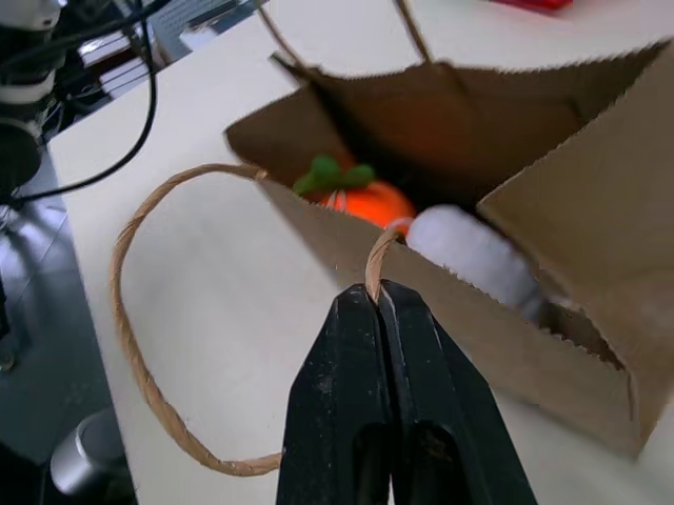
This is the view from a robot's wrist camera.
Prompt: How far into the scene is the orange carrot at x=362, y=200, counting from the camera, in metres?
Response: 0.27 m.

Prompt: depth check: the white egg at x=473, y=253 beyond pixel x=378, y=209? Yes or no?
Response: No.

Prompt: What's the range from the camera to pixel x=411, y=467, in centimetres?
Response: 6 cm.

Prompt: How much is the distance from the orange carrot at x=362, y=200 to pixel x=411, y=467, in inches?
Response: 9 in.

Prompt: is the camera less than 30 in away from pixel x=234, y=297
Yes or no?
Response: Yes.

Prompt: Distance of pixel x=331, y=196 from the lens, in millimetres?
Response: 273 mm.

